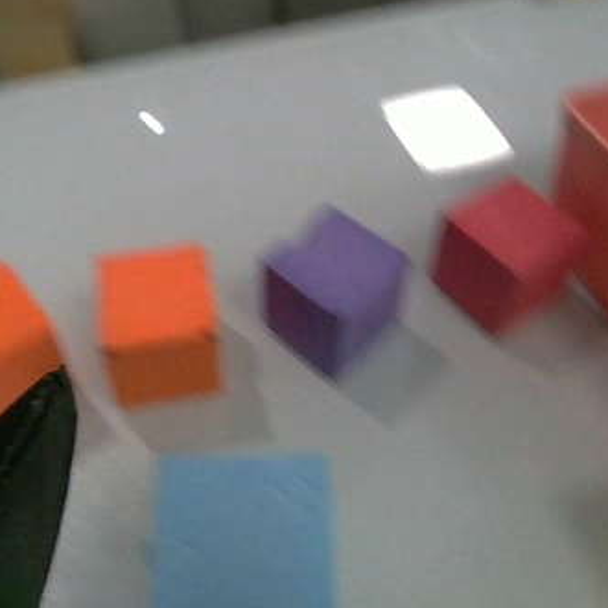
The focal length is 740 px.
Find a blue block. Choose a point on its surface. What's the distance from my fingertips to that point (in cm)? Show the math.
Where the fingertips would meet: at (327, 361), depth ≈ 10.2 cm
Blue block: at (242, 544), depth ≈ 27.8 cm
Forward = object depth - fingertip depth = 27.8 - 10.2 = 17.6 cm
Right of the fingertips ≈ -1.7 cm
Down from the fingertips ≈ 10.7 cm
Distance = √(forward² + right² + down²) = √(17.6² + (-1.7)² + 10.7²) = 20.7 cm
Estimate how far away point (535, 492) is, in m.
0.358
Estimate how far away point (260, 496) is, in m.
0.291
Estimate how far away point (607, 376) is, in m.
0.405
